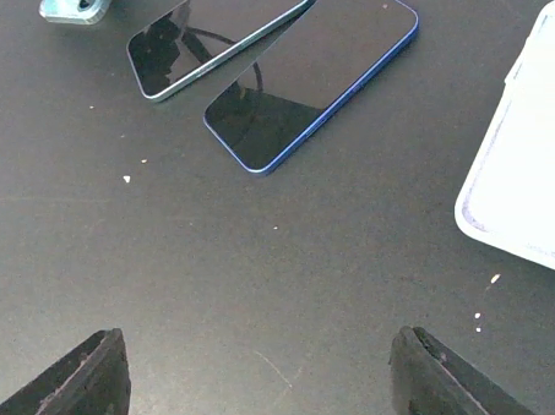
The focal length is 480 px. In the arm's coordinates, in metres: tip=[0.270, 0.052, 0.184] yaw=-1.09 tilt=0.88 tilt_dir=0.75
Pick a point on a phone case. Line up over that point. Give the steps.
Phone case: at (551, 195)
Going straight down, the gripper lands at: (364, 371)
Gap right in the picture ~ 0.103 m
Gap up in the picture ~ 0.084 m
Picture right, in the arm's axes = (cos(yaw), sin(yaw)) = (cos(-1.09), sin(-1.09)) = (0.462, -0.887)
Picture up, in the arm's axes = (-sin(yaw), cos(yaw)) = (0.887, 0.462)
Move = gap right * picture right + gap up * picture up = 0.103 * (0.462, -0.887) + 0.084 * (0.887, 0.462) = (0.122, -0.053) m
Goal = tip + move = (0.270, 0.052) + (0.122, -0.053) = (0.392, -0.001) m
Length of the move = sqrt(0.122**2 + (-0.053)**2) = 0.133 m
Lined up before moving (within 0.02 m)? 0.133 >= 0.02, so no
